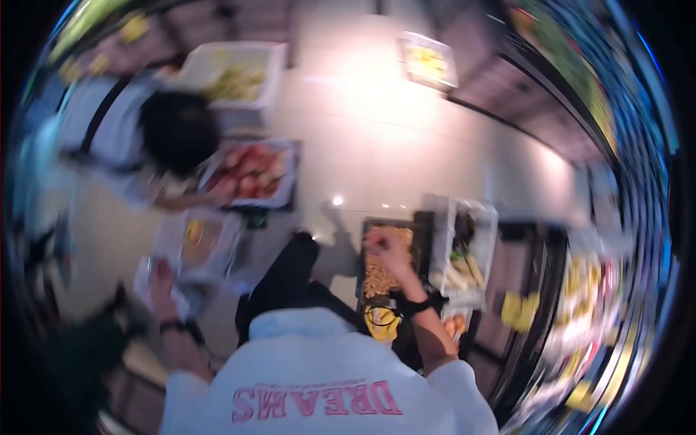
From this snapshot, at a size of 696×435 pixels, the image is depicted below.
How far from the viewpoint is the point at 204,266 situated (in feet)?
3.060

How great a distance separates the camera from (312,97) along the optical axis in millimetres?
1274

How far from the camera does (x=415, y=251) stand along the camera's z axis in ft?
4.282

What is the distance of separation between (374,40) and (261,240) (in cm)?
156.7

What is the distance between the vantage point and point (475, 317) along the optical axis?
1011 mm

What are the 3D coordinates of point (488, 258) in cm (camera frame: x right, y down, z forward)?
(80.2, 29.9, 104.9)

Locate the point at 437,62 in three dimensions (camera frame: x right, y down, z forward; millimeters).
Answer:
(724, -1138, 1395)

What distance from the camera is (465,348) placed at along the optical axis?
1.010 metres

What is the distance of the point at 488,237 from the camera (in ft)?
3.415

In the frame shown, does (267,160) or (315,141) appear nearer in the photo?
(267,160)

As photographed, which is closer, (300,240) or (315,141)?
(300,240)

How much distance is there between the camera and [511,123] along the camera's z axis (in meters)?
1.248

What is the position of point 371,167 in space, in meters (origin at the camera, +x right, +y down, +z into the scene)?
(0.149, -0.226, 1.297)

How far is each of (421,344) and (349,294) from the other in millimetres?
896

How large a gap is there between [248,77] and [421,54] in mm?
1258

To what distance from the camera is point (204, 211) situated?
0.906 meters

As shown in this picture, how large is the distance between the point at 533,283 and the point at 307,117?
1526 mm

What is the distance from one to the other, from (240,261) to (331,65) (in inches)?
52.43

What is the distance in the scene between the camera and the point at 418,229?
1.316 metres

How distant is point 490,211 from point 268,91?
138.6 cm
